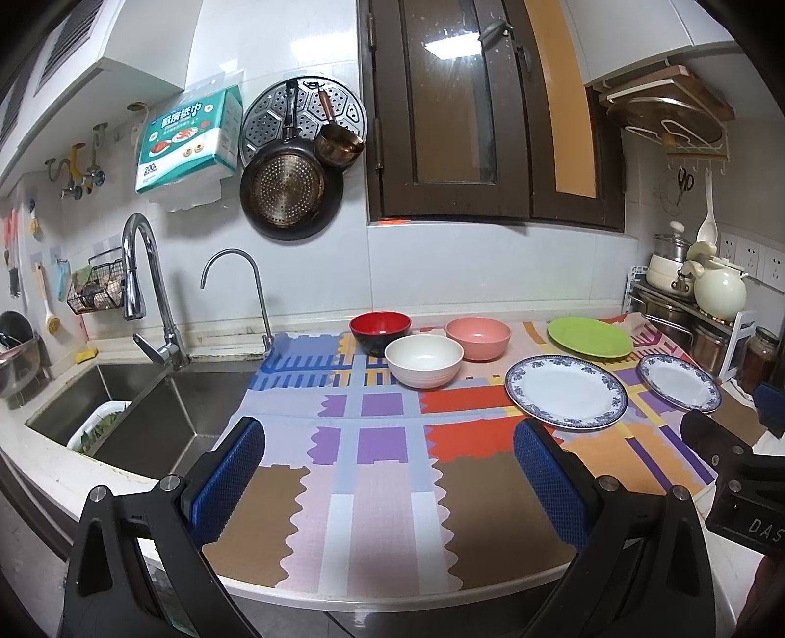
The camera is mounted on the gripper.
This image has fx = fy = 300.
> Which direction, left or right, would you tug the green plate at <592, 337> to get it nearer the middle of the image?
left
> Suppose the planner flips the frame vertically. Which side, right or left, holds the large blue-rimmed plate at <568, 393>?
right
